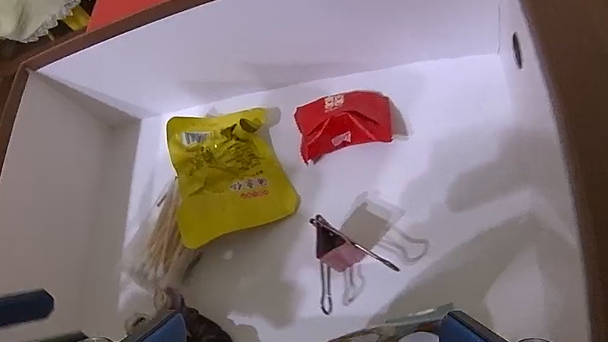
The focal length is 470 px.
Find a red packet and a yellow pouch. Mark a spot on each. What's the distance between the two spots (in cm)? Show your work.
Red packet: pixel (331, 123), depth ~ 29.9 cm
Yellow pouch: pixel (234, 182), depth ~ 32.0 cm
Offset across the image ~ 7.6 cm
Depth offset = 32.0 - 29.9 = 2.1 cm
Total distance = sqrt(offset across the image**2 + depth offset**2) = sqrt(7.6**2 + 2.1**2) = 7.9 cm
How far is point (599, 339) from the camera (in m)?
0.133
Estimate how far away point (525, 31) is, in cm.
18.8
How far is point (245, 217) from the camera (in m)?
0.307
